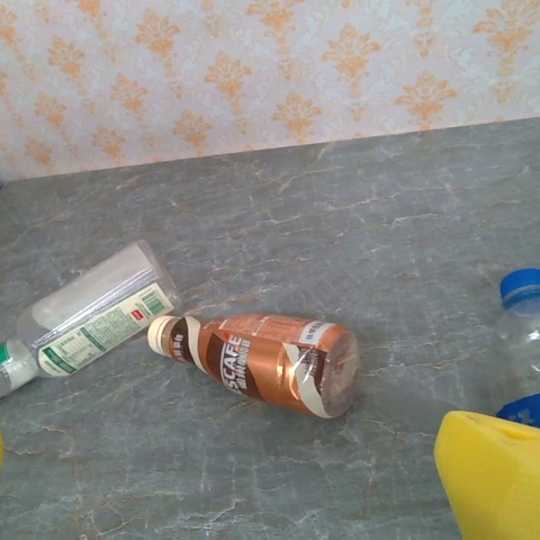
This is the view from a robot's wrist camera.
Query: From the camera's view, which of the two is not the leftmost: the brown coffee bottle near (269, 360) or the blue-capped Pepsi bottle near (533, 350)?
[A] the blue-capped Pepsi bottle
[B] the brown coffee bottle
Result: A
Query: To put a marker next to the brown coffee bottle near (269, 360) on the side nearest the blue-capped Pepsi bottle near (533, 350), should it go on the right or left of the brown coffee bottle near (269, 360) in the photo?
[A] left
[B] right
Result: B
